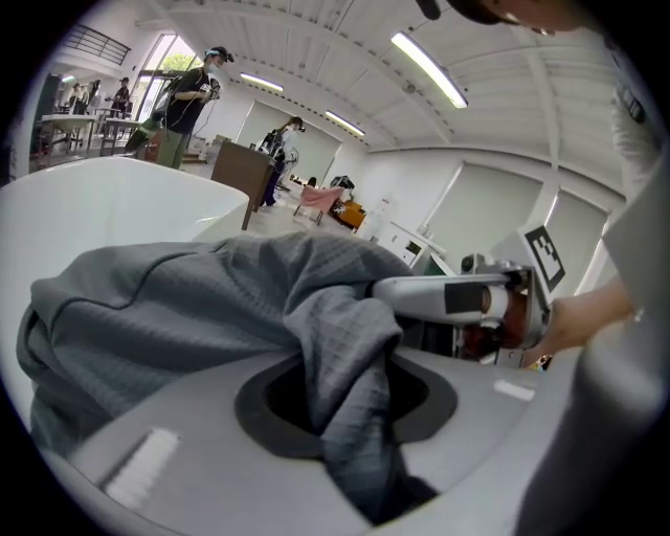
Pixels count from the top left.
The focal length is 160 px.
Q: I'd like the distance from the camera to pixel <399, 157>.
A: I'd estimate 353.9 centimeters.
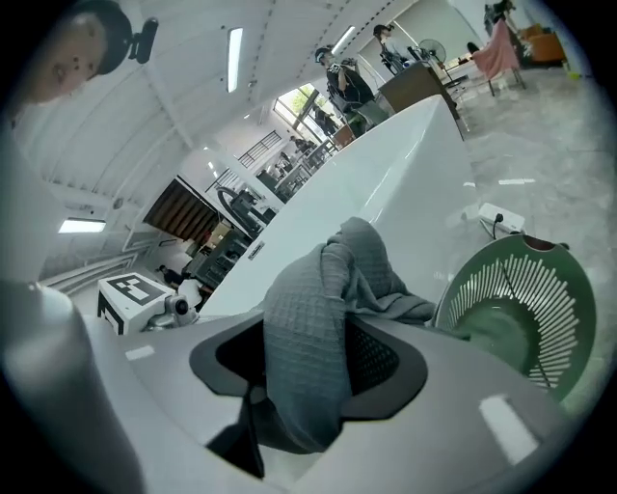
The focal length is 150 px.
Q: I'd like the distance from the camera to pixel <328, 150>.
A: I'd estimate 348.5 centimeters.
